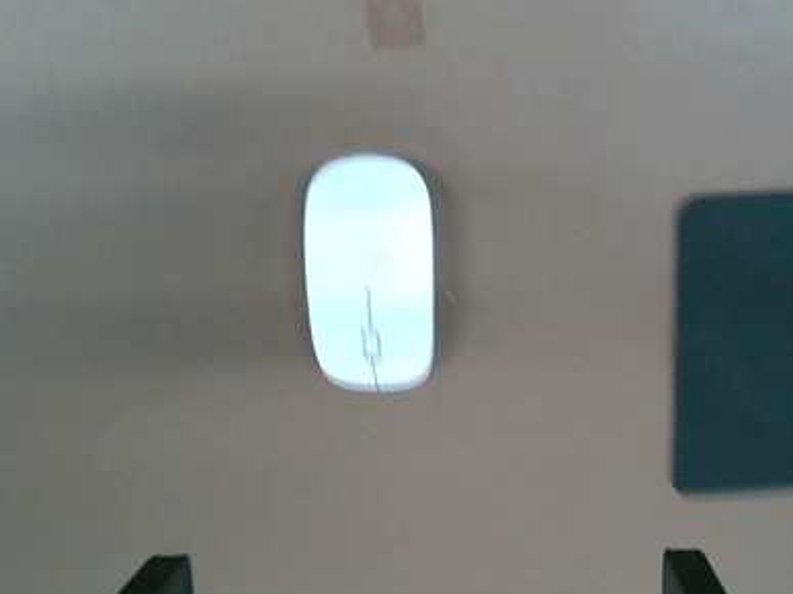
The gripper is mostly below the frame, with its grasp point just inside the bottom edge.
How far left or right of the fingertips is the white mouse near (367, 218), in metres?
left: 0.042m
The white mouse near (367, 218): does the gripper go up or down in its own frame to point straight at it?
up
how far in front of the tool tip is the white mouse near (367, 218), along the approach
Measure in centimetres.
about 20.5cm
